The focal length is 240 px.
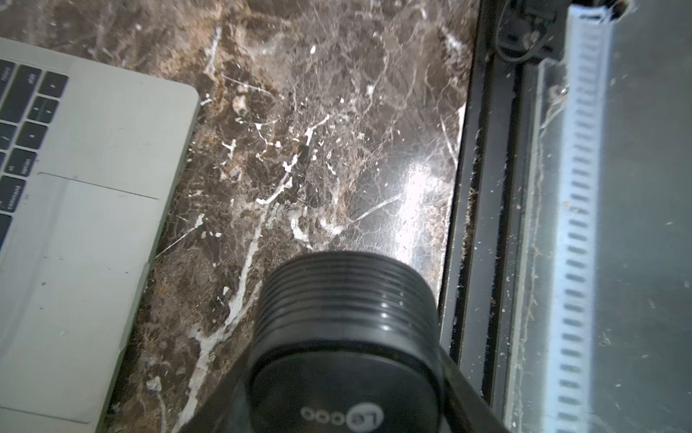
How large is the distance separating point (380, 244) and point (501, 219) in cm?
10.7

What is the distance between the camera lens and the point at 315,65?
0.681ft

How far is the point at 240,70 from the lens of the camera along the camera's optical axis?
0.201m

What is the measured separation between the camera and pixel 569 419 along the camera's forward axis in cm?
18.3

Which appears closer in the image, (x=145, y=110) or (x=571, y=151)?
(x=145, y=110)

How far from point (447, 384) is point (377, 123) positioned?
0.180m

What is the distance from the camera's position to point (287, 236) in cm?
18.6

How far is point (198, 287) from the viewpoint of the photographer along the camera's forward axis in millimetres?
174

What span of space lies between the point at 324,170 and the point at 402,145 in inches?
2.74

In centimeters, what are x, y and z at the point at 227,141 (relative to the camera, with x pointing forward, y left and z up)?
(19.1, 9.1, 5.5)

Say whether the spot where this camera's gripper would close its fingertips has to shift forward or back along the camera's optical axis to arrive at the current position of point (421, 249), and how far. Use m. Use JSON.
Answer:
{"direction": "forward", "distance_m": 0.099}

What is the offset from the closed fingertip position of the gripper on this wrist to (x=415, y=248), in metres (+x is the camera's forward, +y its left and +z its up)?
(0.099, -0.058, 0.026)

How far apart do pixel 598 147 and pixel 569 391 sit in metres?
0.196

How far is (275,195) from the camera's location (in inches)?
7.44

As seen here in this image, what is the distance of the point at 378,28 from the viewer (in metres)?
0.219

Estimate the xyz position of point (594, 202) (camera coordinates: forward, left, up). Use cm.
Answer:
(21.0, -21.8, 1.1)

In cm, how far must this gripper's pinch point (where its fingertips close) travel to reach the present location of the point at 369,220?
11.1

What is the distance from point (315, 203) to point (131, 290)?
136 millimetres

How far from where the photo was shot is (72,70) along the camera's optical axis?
0.180 metres

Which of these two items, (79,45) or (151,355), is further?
(79,45)

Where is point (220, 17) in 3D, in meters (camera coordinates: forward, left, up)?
(0.205, 0.105, 0.158)

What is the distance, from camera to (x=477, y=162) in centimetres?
21.1

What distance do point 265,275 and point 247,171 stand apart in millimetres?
76

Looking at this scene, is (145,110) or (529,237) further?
(529,237)

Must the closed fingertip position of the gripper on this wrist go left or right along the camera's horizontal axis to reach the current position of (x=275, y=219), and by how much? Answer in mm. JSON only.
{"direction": "left", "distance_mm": 52}
